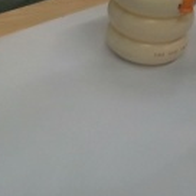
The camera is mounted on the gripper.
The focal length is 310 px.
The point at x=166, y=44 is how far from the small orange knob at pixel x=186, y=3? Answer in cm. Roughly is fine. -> About 5cm.
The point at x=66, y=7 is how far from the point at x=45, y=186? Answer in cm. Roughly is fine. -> About 34cm.
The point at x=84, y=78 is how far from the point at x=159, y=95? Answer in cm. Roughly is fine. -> About 8cm.
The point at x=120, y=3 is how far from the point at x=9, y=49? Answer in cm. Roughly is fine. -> About 15cm.
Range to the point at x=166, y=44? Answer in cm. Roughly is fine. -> Around 36cm.
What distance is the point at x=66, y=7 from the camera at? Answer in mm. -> The depth is 515mm.
